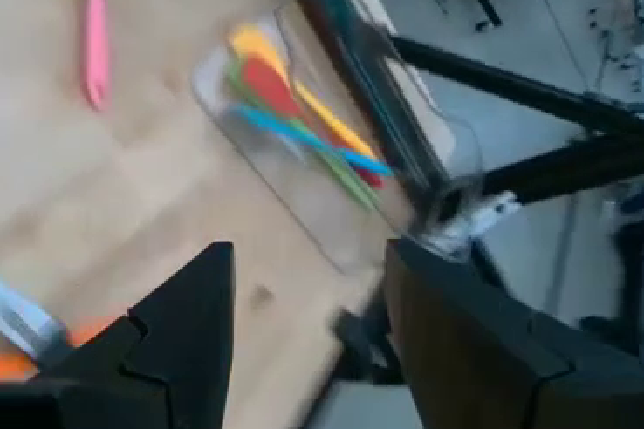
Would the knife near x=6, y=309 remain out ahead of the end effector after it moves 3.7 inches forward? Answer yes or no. Yes
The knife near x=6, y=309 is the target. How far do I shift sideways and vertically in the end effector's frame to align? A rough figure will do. Left by 14 centimetres / down by 11 centimetres
